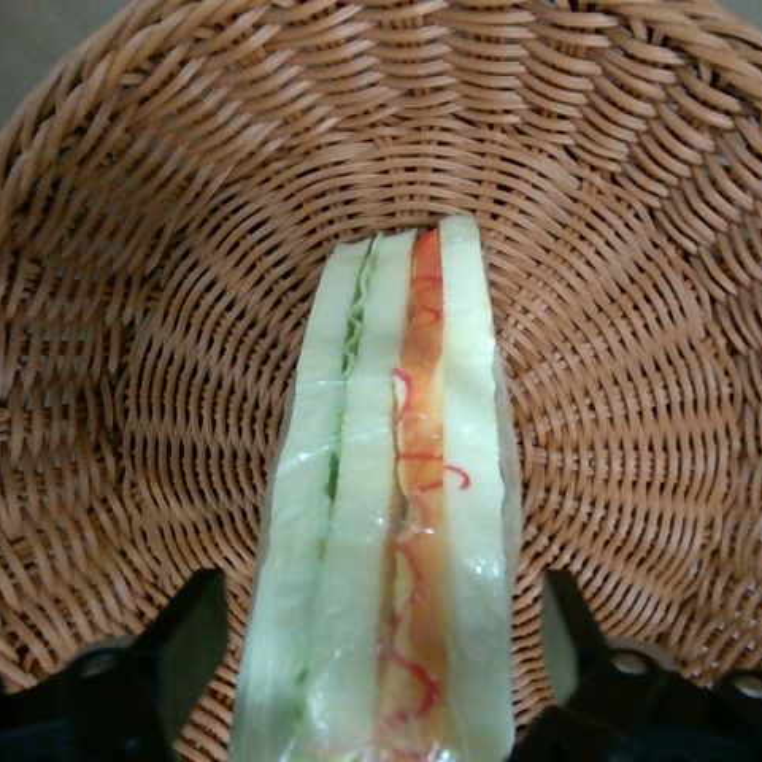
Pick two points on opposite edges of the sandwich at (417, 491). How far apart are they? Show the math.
Physical size ≈ 5.7 cm
Edge pixels: (272, 486), (519, 495)
Size in pixels = √((519 - 272)² + (495 - 486)²) = 247 px
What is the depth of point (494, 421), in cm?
14.5
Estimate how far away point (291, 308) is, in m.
0.21
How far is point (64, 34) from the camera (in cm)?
21.3
